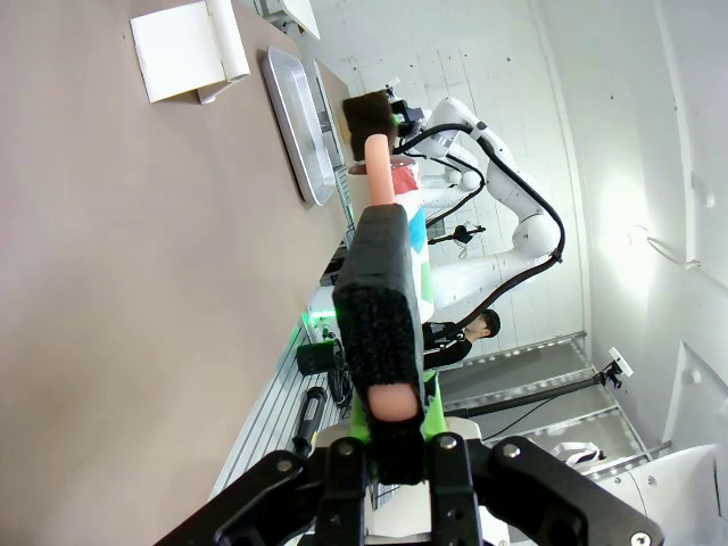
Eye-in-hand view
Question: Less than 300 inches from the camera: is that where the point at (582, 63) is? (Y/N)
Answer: Y

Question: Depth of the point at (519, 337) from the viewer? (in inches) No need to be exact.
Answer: 177 inches

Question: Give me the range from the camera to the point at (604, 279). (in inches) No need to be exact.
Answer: 140 inches

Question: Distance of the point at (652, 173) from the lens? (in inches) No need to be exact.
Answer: 89 inches

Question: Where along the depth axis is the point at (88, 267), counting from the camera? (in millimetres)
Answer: 248 millimetres

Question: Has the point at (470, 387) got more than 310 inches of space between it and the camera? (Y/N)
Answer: N

